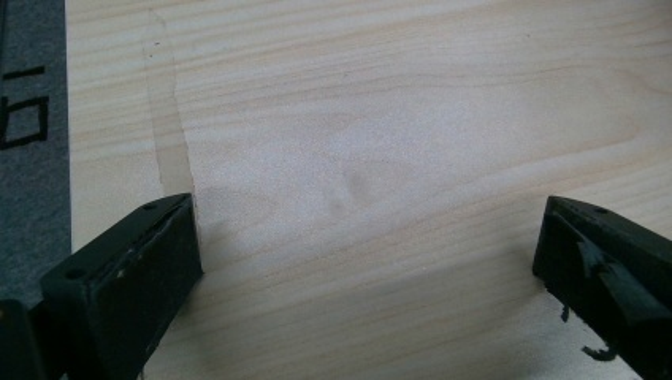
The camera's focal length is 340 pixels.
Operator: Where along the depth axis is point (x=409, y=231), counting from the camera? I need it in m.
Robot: It's 0.10 m away.
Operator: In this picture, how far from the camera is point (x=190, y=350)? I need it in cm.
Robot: Roughly 9 cm from the viewpoint.
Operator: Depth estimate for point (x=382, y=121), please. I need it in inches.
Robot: 4 in or so.
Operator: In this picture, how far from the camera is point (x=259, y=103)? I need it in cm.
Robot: 11 cm from the camera.
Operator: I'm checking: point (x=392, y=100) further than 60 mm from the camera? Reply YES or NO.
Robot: YES
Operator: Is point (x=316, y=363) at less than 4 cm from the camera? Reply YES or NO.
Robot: NO
